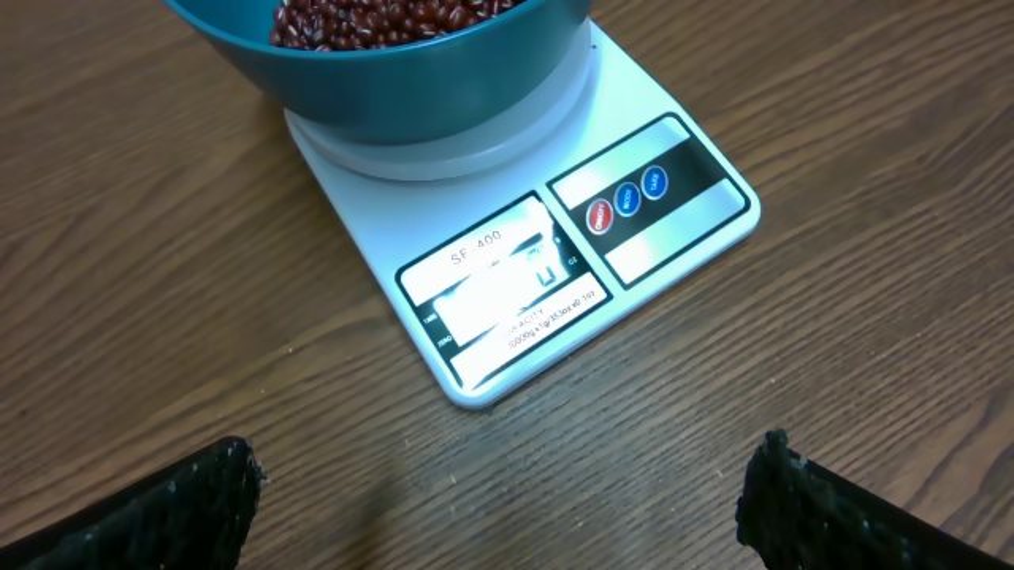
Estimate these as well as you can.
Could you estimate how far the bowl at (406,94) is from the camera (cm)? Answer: 15.9 cm
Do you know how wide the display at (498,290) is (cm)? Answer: 6.7 cm
